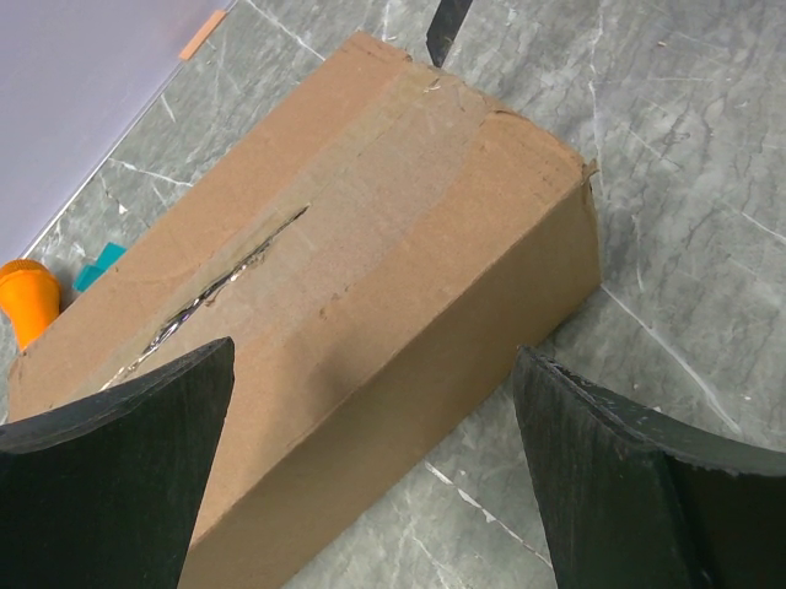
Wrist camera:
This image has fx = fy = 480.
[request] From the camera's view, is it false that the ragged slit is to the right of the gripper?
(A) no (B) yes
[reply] (B)
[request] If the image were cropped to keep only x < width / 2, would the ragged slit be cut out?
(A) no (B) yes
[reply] (A)
